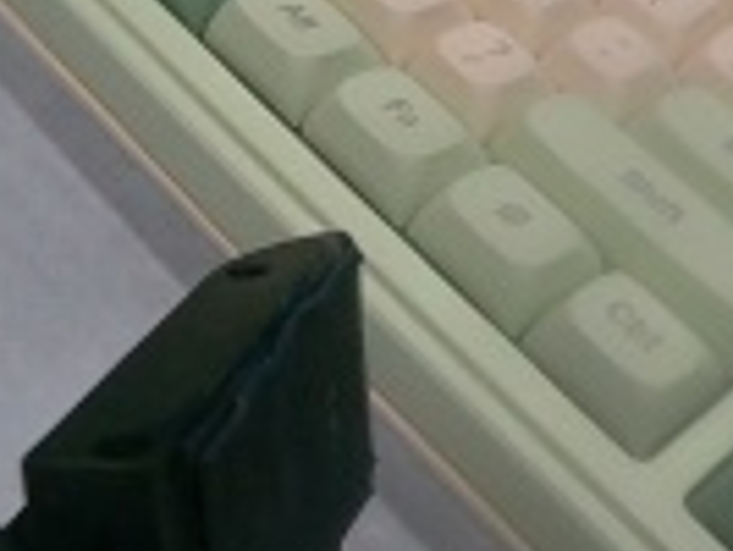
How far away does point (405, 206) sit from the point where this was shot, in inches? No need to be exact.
7 in
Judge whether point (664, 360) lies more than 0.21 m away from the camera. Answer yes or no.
no
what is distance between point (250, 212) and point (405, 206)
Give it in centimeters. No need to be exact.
2 cm
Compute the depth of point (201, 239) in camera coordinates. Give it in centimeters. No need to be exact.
19 cm
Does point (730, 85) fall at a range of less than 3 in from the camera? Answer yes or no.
no
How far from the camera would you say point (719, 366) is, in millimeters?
156 mm
